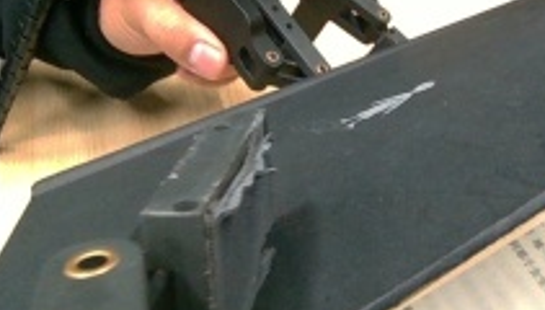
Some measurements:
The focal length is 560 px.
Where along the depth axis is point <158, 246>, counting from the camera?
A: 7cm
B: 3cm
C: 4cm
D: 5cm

A

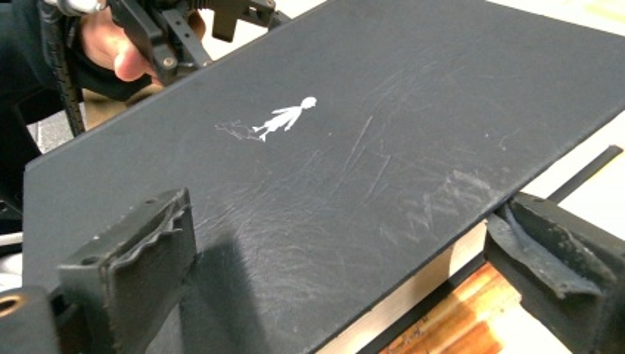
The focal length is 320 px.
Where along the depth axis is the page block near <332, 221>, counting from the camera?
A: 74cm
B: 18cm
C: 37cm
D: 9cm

D

